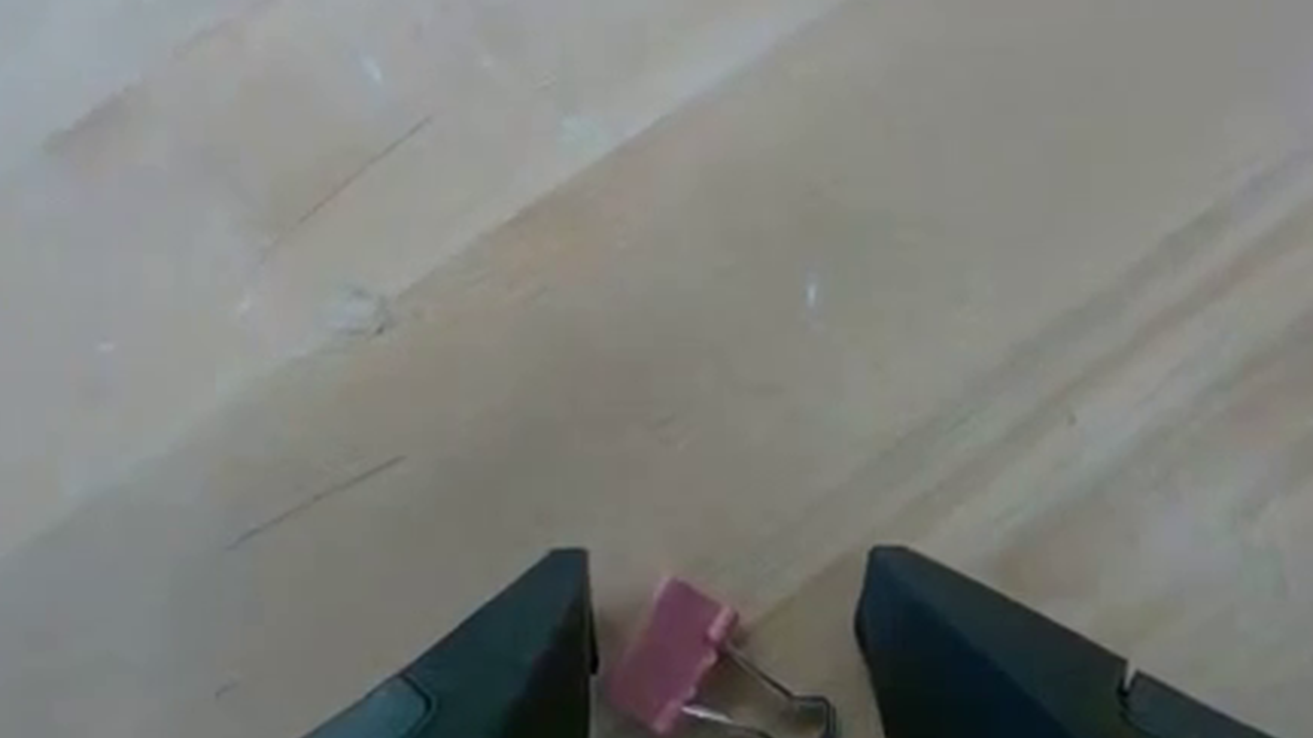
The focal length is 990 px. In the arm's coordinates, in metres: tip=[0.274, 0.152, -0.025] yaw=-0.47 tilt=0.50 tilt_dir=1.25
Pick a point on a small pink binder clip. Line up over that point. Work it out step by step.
Small pink binder clip: pixel (658, 675)
Where the gripper would land: (750, 599)
Offset right in the image ≈ -0.010 m
Offset up in the image ≈ -0.007 m
Image right, in the arm's axes = (cos(yaw), sin(yaw)) = (cos(-0.47), sin(-0.47)) = (0.892, -0.453)
Image up, in the arm's axes = (-sin(yaw), cos(yaw)) = (0.453, 0.892)
Move = offset right · image right + offset up · image up = -0.010 · (0.892, -0.453) + (-0.007) · (0.453, 0.892) = (-0.012, -0.002) m
Target = tip + move = (0.274, 0.152) + (-0.012, -0.002) = (0.262, 0.150) m
Length of the move = √((-0.012)² + (-0.002)²) = 0.012 m
Lined up before moving (within 0.02 m)? 0.012 < 0.02, so yes
